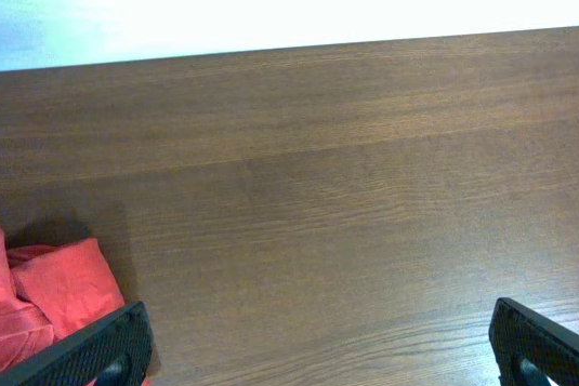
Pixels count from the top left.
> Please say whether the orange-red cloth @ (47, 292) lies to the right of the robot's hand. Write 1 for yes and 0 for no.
0
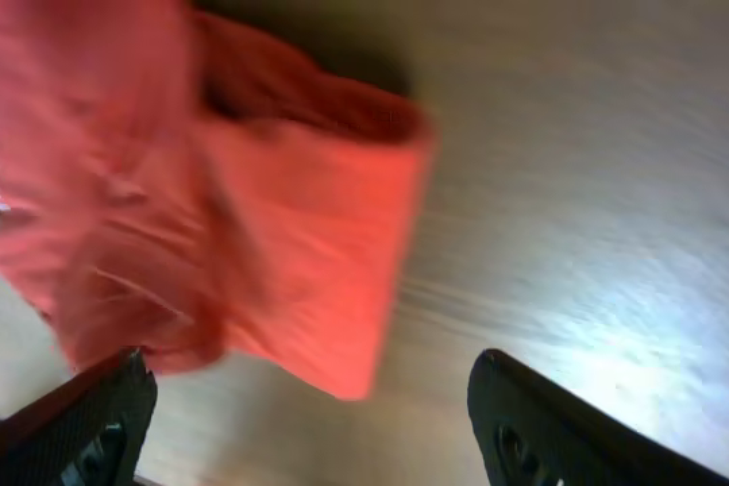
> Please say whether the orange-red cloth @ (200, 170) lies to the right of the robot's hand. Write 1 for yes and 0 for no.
0
